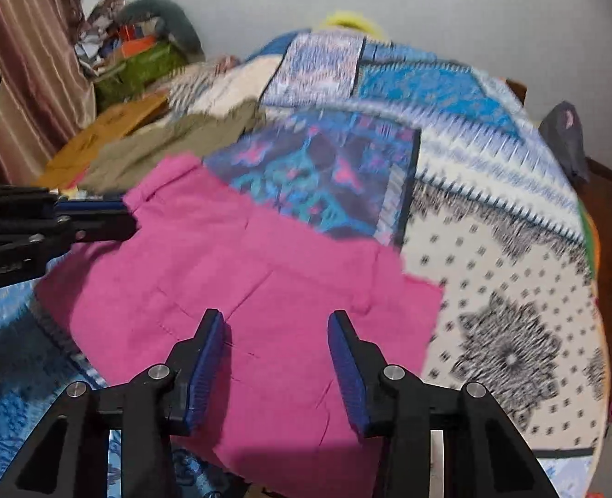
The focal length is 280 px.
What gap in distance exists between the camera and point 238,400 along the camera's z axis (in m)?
0.10

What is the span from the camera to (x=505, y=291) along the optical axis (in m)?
0.19

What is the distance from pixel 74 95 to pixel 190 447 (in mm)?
1967

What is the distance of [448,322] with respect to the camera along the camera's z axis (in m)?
0.18

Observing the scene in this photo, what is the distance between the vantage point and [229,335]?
125mm

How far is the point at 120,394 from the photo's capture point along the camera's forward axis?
0.203 ft

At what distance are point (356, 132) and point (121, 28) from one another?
1823 mm

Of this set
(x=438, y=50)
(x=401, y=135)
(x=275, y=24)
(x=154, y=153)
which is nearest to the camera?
(x=401, y=135)

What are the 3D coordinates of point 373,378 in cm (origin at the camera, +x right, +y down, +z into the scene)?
(2.1, 3.9, 7.8)

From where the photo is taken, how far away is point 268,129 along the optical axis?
0.909ft

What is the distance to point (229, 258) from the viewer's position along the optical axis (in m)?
0.16

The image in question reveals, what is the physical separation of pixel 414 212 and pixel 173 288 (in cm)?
19.6

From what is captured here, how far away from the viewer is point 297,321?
5.24 inches

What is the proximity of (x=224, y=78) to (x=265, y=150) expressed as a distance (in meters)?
0.44

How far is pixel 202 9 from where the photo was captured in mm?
1120

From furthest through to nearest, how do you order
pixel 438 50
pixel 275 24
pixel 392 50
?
pixel 275 24
pixel 438 50
pixel 392 50

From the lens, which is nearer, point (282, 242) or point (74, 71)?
point (282, 242)

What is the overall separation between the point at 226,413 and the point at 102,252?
0.430 feet

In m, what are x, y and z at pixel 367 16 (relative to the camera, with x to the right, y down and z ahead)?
(0.339, -1.118, 1.020)

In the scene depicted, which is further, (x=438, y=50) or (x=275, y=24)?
(x=275, y=24)

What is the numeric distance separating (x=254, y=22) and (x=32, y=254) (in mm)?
1649

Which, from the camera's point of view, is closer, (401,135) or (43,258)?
(43,258)

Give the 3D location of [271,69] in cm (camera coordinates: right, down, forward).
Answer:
(-6.3, -37.9, 51.5)
